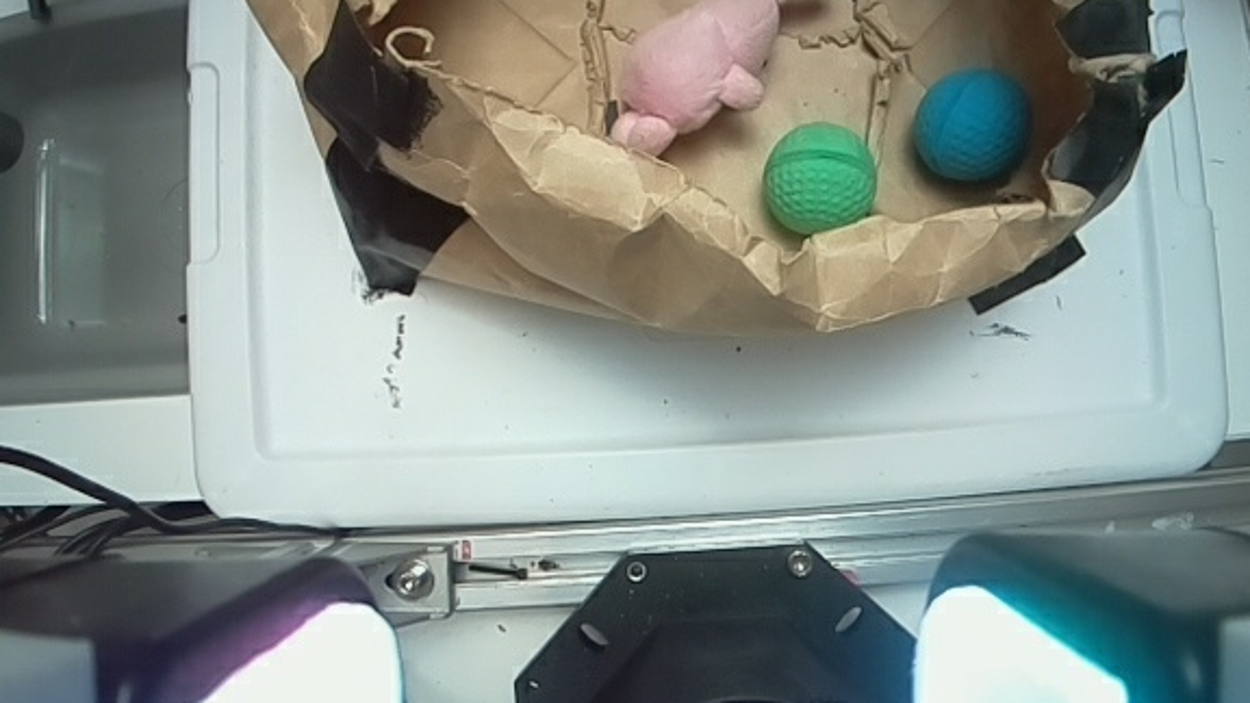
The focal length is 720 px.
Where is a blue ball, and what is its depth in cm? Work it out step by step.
Pixel: (971, 124)
Opposite edges: (914, 125), (1029, 125)
Apparent size = 1029 - 914 = 115 px
True size ≈ 4.0 cm
Distance from the camera = focal length * true size / apparent size = 720 * 4.0 / 115 = 25.0 cm
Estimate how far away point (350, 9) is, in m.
0.177
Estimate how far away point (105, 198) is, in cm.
29.2
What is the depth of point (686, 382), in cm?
28.0
